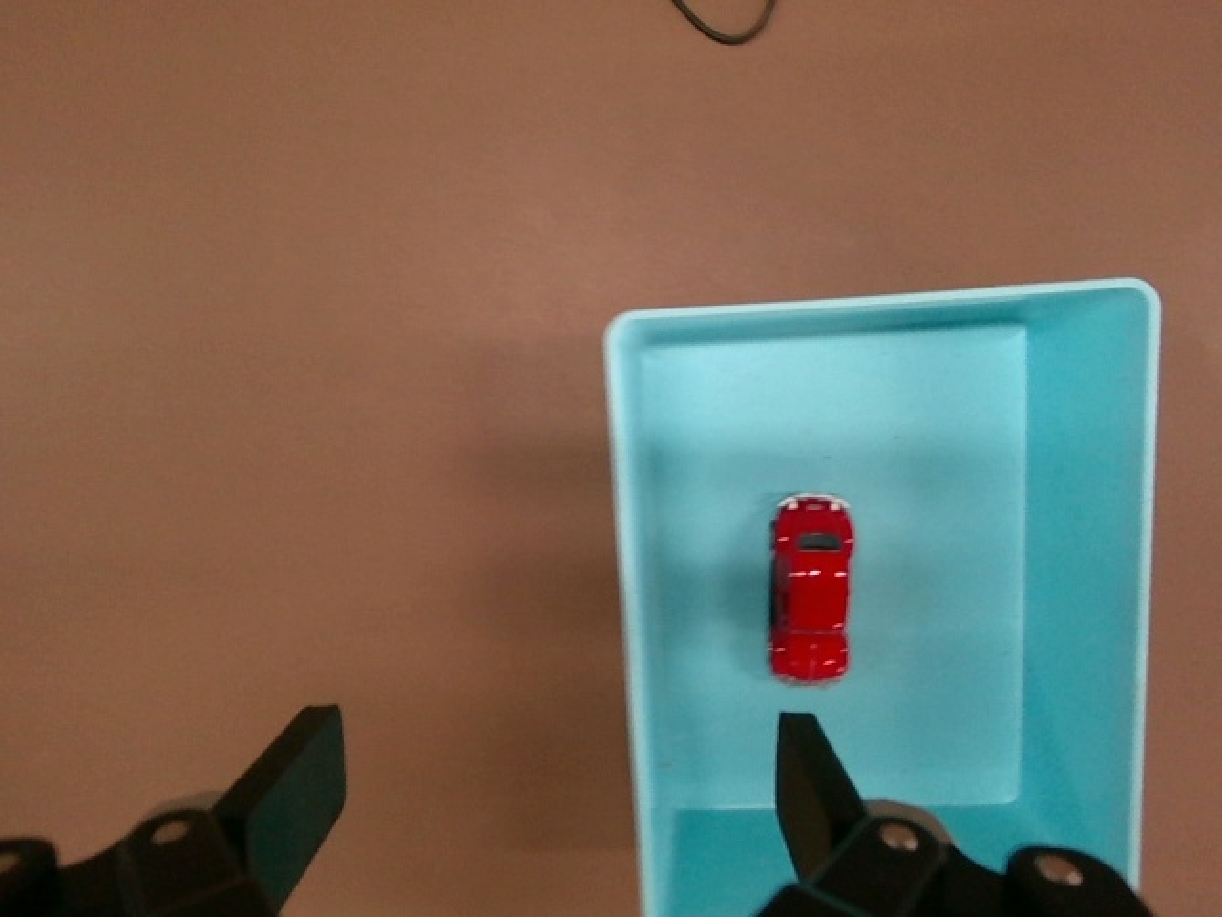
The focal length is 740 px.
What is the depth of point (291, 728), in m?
0.137
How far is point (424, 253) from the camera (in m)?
0.433
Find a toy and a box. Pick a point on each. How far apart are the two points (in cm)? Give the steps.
Toy: at (810, 587), depth: about 40.3 cm
Box: at (625, 574), depth: about 35.0 cm
Difference across the image: about 10.3 cm
Depth difference = 40.3 - 35.0 = 5.3 cm
Straight-line distance = sqrt(difference across the image^2 + depth difference^2) = sqrt(10.3^2 + 5.3^2) = 11.6 cm
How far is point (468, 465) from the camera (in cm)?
45.0
